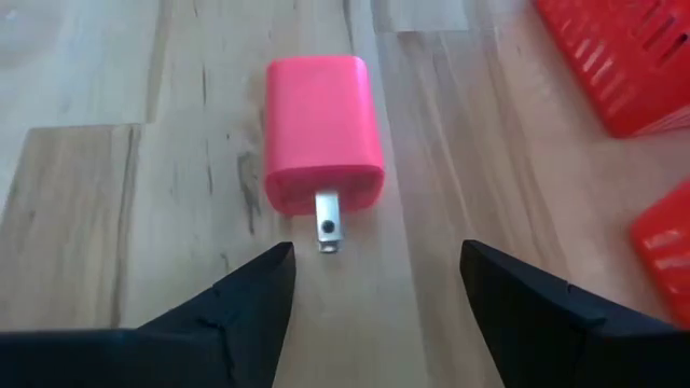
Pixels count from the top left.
1. How far is the pink charger block located at (322, 128) from where the picture was taken?
around 0.092 meters
2. Point (177, 33) — depth?
around 0.147 meters
3. depth from camera for point (530, 113)
around 0.139 meters
4. What's the z-distance of point (352, 253) from the camera?
around 0.113 meters
5. Work out how far point (553, 16) is from the camera's viewpoint.
around 0.150 meters
6. The pink charger block located at (322, 128) is how far from point (352, 253)?
around 0.042 meters
7. distance from camera to point (649, 341)?
around 0.048 meters
